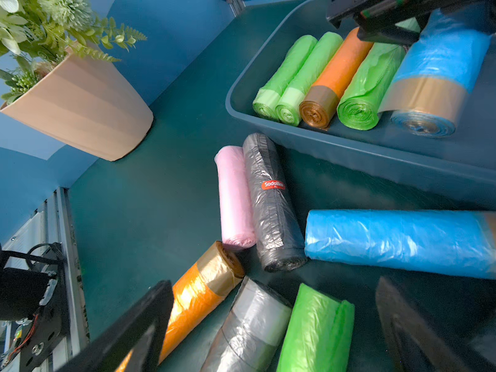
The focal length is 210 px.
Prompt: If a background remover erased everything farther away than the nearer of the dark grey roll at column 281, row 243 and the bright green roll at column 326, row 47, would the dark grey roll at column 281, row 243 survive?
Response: Yes

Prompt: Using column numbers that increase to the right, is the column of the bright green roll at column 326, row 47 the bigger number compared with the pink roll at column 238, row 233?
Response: Yes

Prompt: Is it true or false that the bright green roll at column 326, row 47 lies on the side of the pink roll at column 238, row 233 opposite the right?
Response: False

